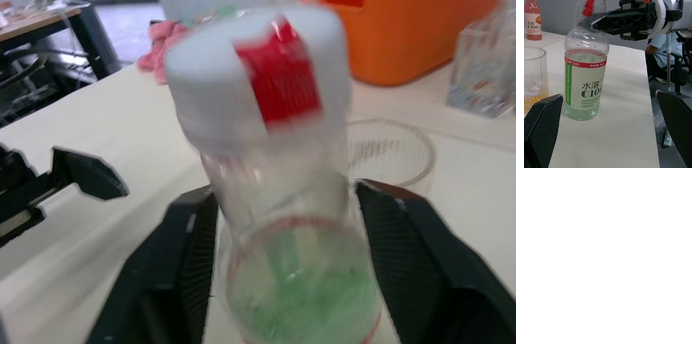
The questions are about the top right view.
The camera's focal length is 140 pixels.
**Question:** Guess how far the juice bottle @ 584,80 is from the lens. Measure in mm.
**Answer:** Roughly 194 mm.

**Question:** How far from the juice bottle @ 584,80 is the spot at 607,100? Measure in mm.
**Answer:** Roughly 106 mm.

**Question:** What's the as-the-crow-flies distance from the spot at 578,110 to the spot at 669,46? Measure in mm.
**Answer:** Roughly 1024 mm.

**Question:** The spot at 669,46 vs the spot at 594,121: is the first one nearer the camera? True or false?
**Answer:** False.

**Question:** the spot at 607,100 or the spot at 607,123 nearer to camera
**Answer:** The spot at 607,123.

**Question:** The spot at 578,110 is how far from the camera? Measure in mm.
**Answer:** Roughly 218 mm.

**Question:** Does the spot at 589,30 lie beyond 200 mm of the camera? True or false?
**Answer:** False.

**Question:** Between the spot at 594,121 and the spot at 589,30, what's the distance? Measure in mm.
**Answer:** Roughly 143 mm.

